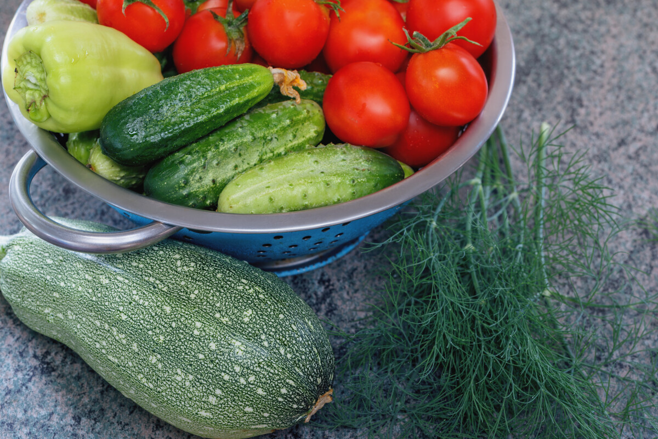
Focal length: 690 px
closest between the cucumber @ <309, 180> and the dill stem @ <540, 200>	The cucumber
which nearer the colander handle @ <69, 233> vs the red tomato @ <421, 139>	The colander handle
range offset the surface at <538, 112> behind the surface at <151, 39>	0.140 m
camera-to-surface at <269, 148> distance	0.374 m
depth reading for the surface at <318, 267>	0.440 m
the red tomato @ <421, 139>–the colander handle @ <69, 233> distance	0.197 m
